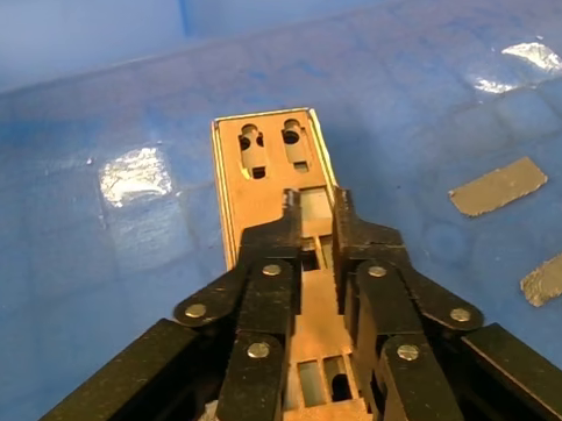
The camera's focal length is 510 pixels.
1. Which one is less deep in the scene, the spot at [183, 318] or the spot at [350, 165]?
spot at [183, 318]
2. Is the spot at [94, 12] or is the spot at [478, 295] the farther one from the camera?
spot at [94, 12]
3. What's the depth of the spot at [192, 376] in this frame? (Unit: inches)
3.9
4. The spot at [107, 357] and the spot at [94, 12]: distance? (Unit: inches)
6.5
